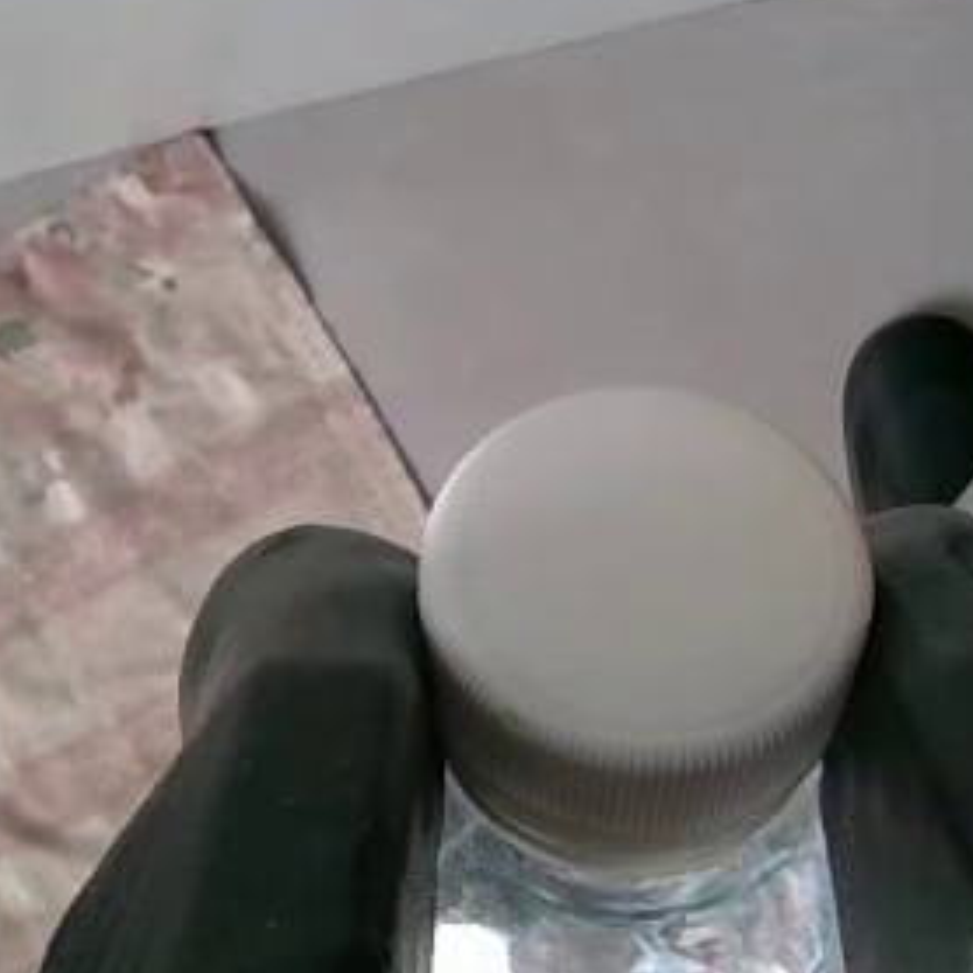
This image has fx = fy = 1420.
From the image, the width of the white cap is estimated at 1 inch.
